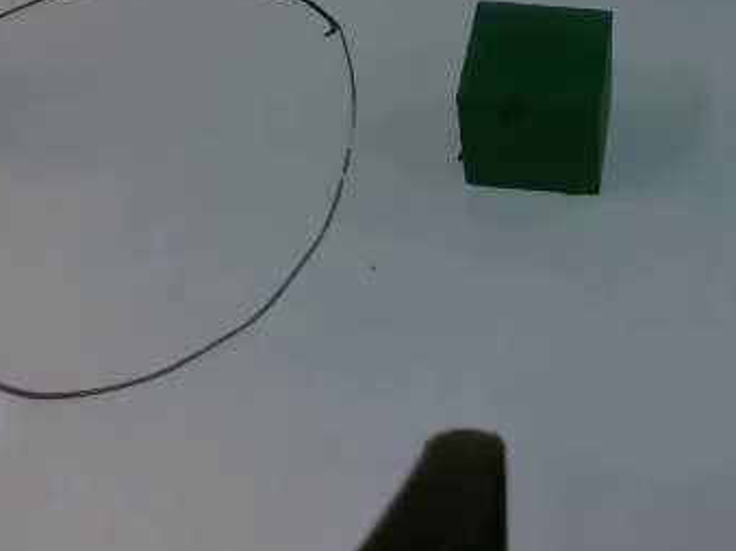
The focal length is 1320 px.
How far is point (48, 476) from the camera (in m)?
0.42
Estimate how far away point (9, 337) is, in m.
0.45
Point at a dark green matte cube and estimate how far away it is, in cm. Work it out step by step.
Pixel: (535, 79)
Edges: (526, 187), (540, 7)
Size in pixels = sqrt((540 - 526)^2 + (187 - 7)^2) = 181 px
Physical size ≈ 6.5 cm
Distance from the camera = focal length * physical size / size in pixels = 1320 * 6.5 / 181 = 47.4 cm
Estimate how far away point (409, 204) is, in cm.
48.5
